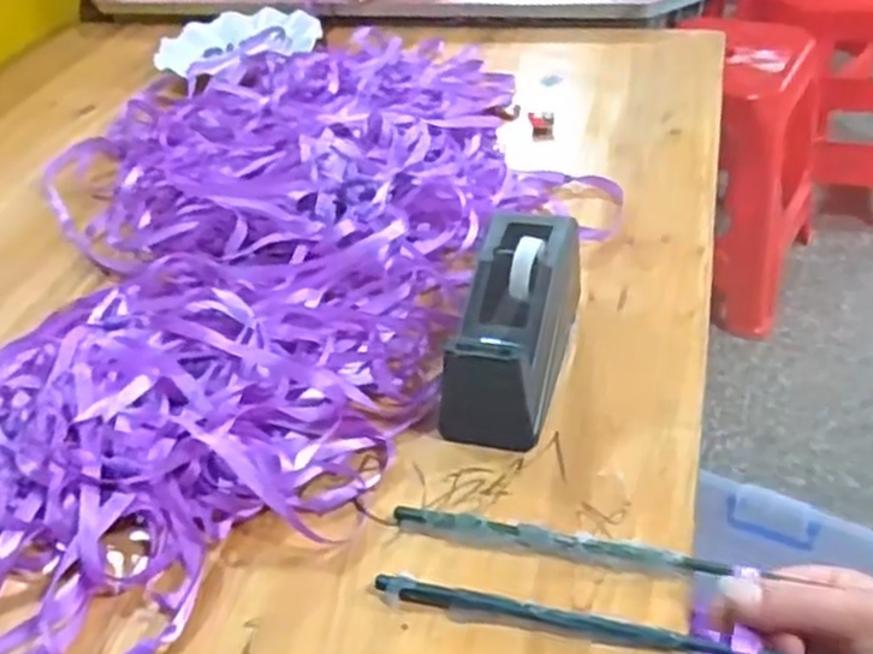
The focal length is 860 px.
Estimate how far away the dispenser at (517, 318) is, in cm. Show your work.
Edges: (553, 215), (476, 447)
Physical size ≈ 15.1 cm
Size in the image = √((553 − 476)² + (447 − 215)²) = 244 px
Distance from the camera = focal length × physical size ÷ size in the image = 860 × 15.1 ÷ 244 = 53.2 cm
